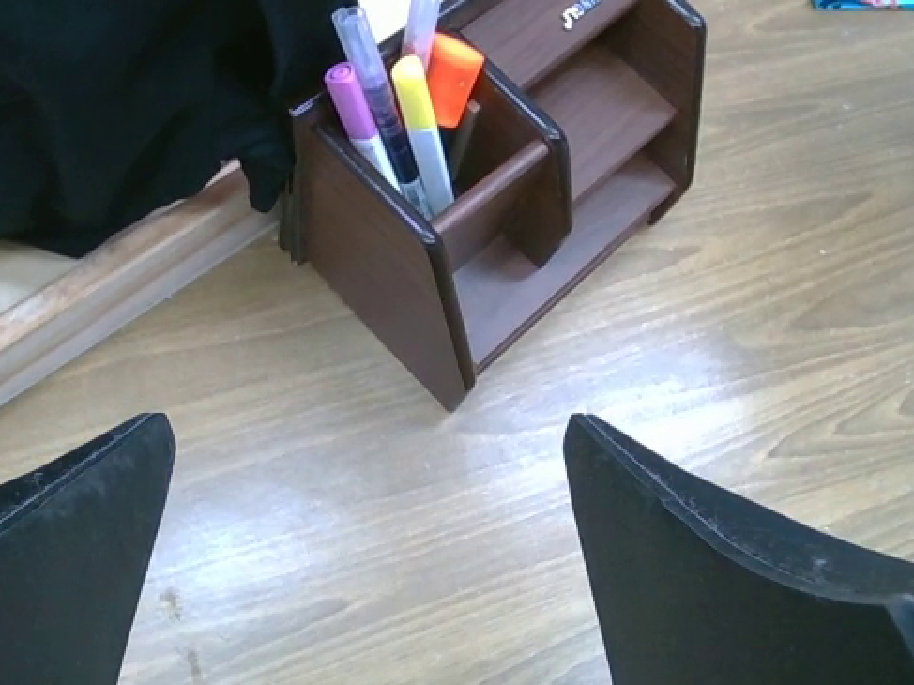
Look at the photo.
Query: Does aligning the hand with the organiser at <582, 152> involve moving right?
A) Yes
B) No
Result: A
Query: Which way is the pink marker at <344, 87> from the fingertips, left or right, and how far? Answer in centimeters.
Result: left by 1.4 centimeters
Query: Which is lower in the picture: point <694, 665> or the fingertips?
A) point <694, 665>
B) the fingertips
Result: A
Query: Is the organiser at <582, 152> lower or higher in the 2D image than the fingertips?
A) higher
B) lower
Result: A
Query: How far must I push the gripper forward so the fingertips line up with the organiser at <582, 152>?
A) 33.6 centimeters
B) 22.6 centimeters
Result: B
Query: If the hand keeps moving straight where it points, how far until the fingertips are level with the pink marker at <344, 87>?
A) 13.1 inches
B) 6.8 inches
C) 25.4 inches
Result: B
